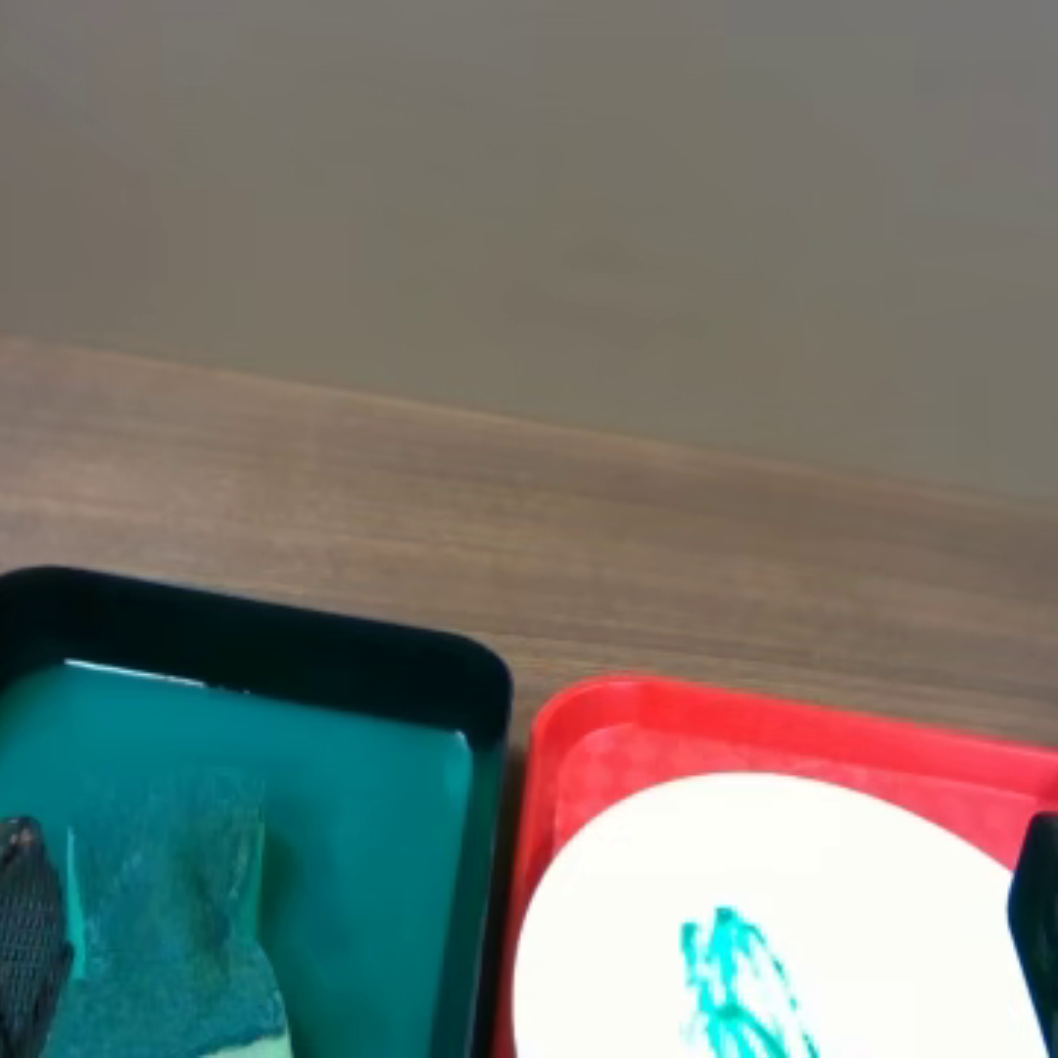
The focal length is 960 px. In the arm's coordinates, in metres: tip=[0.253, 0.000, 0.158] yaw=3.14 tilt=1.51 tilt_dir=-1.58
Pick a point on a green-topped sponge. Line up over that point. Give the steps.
Green-topped sponge: at (168, 997)
Going straight down, the gripper lands: below the picture
Gap right in the picture ≈ -0.062 m
Gap up in the picture ≈ 0.072 m
Picture right, in the arm's axes = (cos(yaw), sin(yaw)) = (cos(3.14), sin(3.14)) = (-1.000, 0.002)
Picture up, in the arm's axes = (-sin(yaw), cos(yaw)) = (-0.002, -1.000)
Move = gap right · picture right + gap up · picture up = -0.062 · (-1.000, 0.002) + 0.072 · (-0.002, -1.000) = (0.062, -0.072) m
New position = tip + move = (0.253, 0.000) + (0.062, -0.072) = (0.315, -0.072) m
Length of the move = √(0.062² + (-0.072)²) = 0.095 m
Lined up to begin with (within 0.02 m)? 0.095 ≥ 0.02, so no
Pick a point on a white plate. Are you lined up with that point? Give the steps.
White plate: at (777, 862)
Going straight down, the gripper lands: below the picture
Gap right in the picture ≈ 0.110 m
Gap up in the picture ≈ 0.155 m
Picture right, in the arm's axes = (cos(yaw), sin(yaw)) = (cos(3.14), sin(3.14)) = (-1.000, 0.002)
Picture up, in the arm's axes = (-sin(yaw), cos(yaw)) = (-0.002, -1.000)
Move = gap right · picture right + gap up · picture up = 0.110 · (-1.000, 0.002) + 0.155 · (-0.002, -1.000) = (-0.110, -0.155) m
New position = tip + move = (0.253, 0.000) + (-0.110, -0.155) = (0.143, -0.155) m
Length of the move = √((-0.110)² + (-0.155)²) = 0.190 m
Lined up (within 0.02 m)? 0.190 ≥ 0.02, so no
